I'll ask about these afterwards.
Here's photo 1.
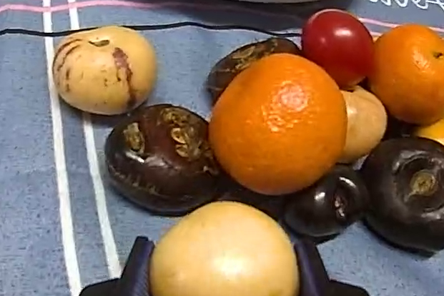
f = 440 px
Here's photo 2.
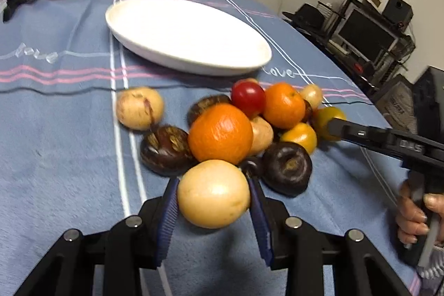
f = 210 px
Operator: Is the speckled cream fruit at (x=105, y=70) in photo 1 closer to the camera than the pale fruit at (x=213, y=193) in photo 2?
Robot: Nope
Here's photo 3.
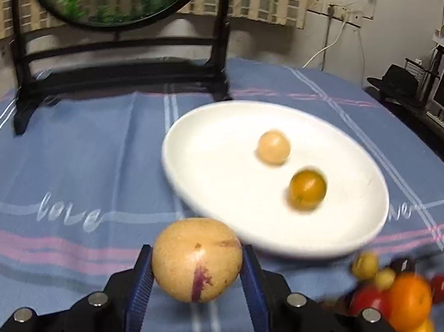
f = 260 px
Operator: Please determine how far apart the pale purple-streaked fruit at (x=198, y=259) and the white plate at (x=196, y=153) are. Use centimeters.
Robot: 20.3
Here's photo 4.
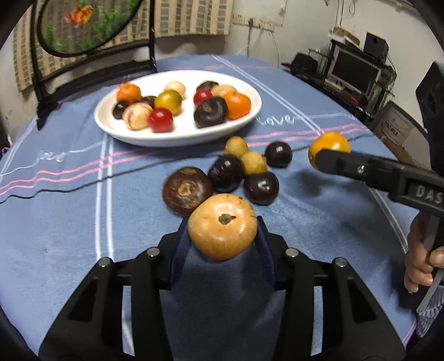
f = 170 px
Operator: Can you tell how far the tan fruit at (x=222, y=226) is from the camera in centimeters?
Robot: 9.9
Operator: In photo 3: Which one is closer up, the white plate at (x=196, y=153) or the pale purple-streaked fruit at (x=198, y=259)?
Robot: pale purple-streaked fruit
